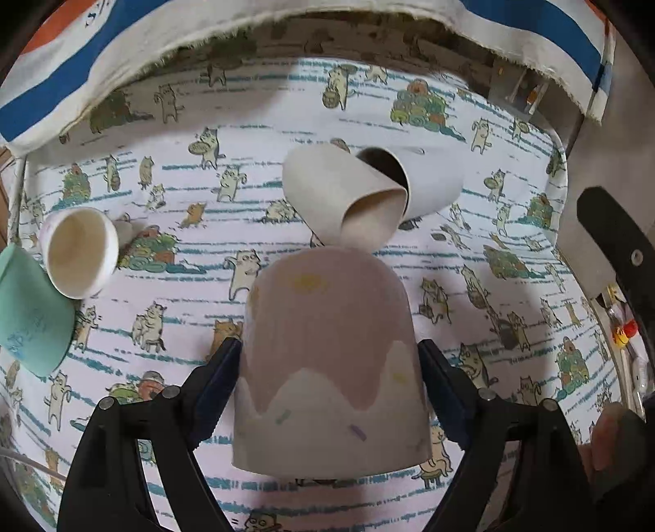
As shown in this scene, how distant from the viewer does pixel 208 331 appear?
0.159 metres

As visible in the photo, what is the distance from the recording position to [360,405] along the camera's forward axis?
0.070 meters

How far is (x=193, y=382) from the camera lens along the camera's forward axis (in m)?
0.074

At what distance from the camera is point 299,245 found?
0.732 feet

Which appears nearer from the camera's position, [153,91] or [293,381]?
[293,381]

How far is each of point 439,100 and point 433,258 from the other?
19.3 centimetres

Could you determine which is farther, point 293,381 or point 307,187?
point 307,187

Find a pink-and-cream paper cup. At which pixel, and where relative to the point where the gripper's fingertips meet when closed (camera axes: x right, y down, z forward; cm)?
[329, 368], offset (0.1, -0.5, -5.7)

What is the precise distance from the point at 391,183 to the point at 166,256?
0.205m

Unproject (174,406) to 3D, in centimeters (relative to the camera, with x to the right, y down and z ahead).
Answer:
(-4.8, 4.2, 6.1)

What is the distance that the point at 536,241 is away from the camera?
315mm

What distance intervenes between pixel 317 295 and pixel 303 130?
238mm

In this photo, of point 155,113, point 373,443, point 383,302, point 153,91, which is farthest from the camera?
point 155,113

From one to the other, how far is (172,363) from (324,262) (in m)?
0.129

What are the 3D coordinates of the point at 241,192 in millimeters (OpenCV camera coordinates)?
(-98, -93, 267)

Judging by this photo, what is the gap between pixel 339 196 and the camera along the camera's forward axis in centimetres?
17.0

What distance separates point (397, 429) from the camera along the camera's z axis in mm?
68

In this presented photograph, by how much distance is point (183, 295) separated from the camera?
0.574 ft
